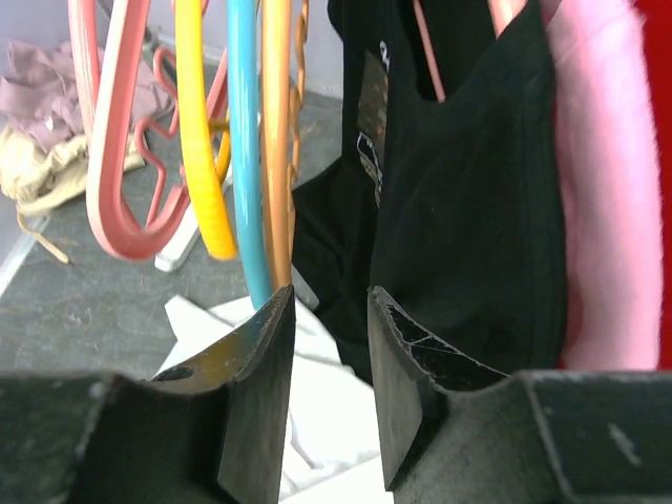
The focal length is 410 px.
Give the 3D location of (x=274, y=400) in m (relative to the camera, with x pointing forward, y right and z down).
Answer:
(0.094, -0.014, 0.034)

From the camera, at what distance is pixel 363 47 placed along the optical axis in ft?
1.289

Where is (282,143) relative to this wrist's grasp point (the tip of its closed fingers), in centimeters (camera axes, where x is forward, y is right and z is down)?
(2.0, -2.0, -6.2)

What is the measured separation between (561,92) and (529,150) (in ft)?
0.069

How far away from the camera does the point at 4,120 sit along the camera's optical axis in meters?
0.617

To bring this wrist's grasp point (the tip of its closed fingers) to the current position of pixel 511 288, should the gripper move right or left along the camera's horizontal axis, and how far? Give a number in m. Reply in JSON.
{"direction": "right", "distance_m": 0.077}

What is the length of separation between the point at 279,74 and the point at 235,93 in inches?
0.77

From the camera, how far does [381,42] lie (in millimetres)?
351

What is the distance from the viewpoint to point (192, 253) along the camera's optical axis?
0.608 m

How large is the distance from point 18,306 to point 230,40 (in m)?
0.643

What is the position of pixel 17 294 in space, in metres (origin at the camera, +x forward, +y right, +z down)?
(0.611, -0.480, 0.062)

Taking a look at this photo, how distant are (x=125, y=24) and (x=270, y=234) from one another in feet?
0.384

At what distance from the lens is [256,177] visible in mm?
169

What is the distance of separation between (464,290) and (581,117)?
106 mm

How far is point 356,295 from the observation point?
516 millimetres

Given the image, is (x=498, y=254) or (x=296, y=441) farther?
(x=296, y=441)

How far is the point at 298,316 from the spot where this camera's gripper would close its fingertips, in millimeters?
399

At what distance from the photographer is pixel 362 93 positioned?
1.478 feet

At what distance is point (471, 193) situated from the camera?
0.594ft

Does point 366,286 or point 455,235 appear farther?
point 366,286

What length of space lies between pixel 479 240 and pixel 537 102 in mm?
69

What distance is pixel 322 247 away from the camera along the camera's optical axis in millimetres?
569

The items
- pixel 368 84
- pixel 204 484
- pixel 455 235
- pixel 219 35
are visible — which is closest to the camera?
pixel 204 484

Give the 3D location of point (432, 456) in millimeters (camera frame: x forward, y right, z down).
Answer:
(62, 15, 31)

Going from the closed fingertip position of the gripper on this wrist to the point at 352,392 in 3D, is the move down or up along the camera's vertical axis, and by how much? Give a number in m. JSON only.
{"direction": "down", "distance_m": 0.152}

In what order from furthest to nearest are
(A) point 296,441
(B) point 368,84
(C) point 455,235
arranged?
1. (A) point 296,441
2. (B) point 368,84
3. (C) point 455,235
